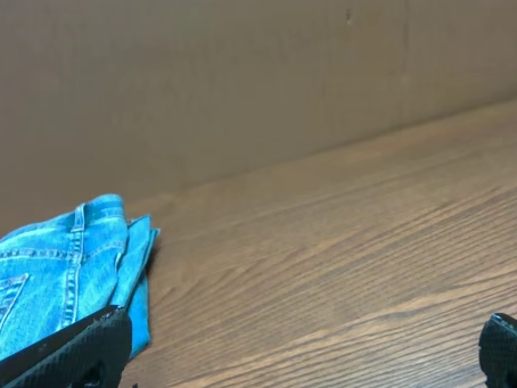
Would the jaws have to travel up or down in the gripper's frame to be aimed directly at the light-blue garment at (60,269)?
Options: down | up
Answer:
down
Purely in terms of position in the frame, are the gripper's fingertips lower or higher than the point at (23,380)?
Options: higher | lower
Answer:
higher
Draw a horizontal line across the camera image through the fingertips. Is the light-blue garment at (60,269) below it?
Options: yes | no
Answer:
no
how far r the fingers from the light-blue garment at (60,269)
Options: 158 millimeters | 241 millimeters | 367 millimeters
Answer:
367 millimeters
